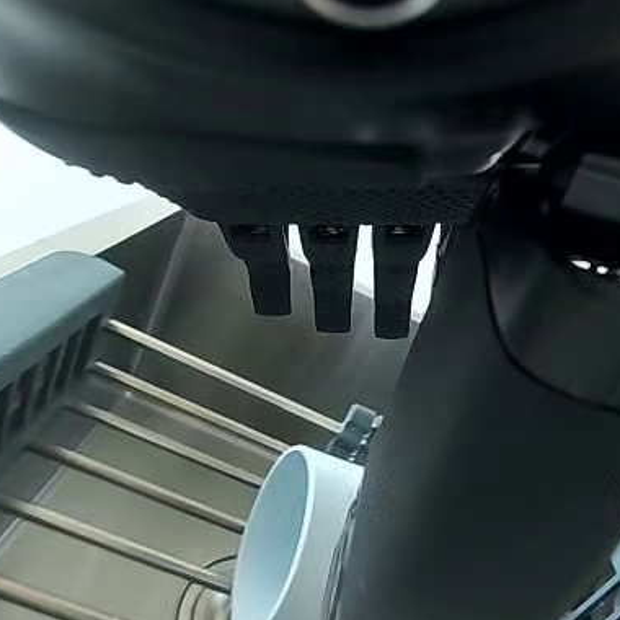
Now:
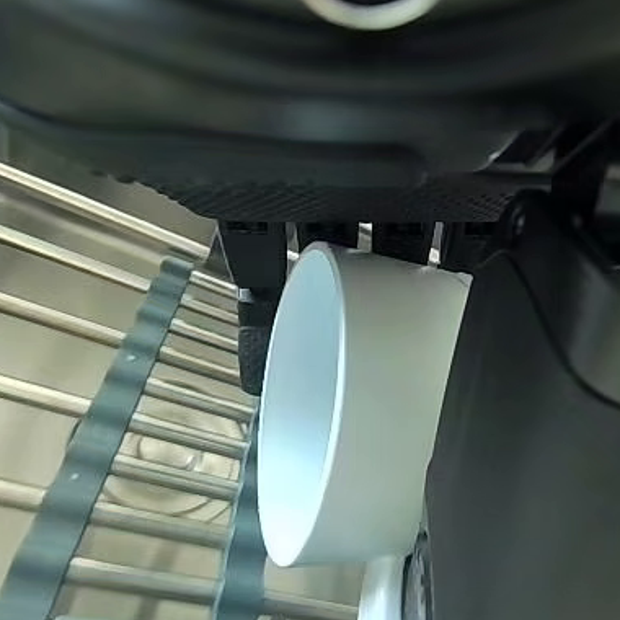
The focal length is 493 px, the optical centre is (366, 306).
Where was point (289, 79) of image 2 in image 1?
on the gripper
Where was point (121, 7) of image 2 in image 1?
on the gripper
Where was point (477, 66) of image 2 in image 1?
on the gripper
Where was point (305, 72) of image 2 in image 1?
on the gripper
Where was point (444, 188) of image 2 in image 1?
on the gripper
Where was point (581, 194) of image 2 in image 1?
on the gripper
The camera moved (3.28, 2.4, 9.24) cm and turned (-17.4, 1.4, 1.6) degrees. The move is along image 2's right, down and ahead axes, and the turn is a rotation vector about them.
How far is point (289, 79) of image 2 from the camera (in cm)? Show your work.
In image 1: it moves with the camera, so can't triangulate
Depth ≈ 5.2 cm
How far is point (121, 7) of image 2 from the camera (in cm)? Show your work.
In image 1: it moves with the camera, so can't triangulate
Depth ≈ 4.9 cm
